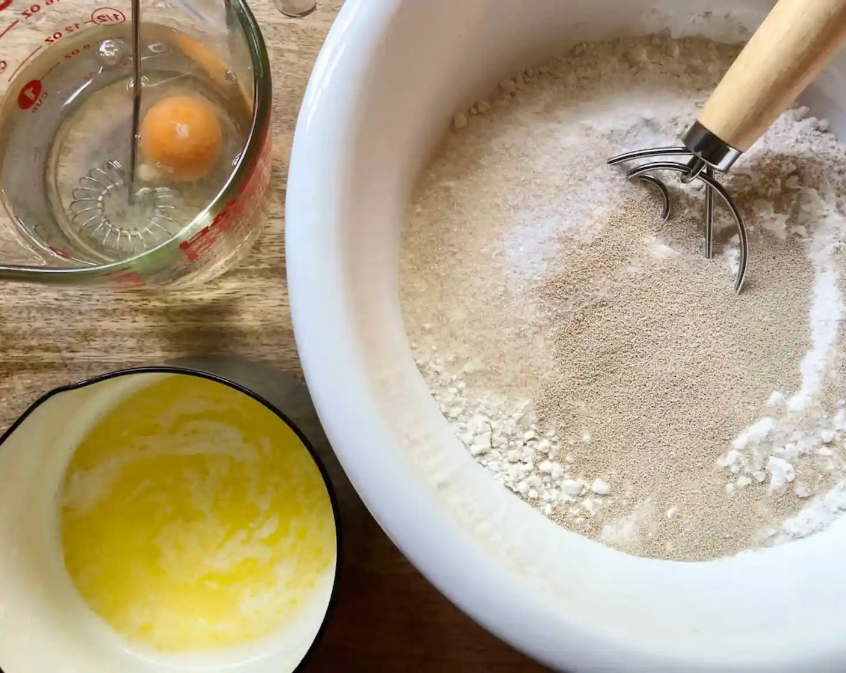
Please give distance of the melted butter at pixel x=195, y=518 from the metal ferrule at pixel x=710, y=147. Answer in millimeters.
274 mm.
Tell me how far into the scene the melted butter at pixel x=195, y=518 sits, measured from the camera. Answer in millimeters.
524 mm.
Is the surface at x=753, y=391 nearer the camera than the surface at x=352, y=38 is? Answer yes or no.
No.
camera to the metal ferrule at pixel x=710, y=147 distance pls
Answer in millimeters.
481 mm.
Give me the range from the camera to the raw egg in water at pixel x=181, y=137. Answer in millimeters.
508 mm.
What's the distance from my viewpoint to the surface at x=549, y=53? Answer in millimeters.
535 mm.
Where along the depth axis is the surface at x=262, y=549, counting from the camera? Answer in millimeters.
518 mm.
